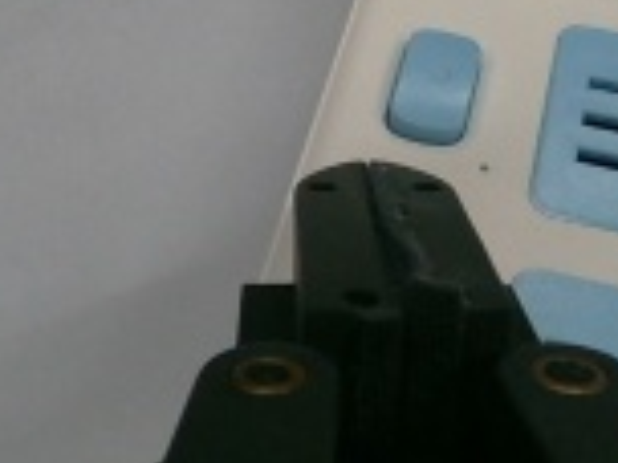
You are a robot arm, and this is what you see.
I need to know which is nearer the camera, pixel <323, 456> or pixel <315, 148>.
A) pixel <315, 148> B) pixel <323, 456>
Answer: B
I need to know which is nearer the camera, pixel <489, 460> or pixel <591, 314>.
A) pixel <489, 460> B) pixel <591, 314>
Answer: A
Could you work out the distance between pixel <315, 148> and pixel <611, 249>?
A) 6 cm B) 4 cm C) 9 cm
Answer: B
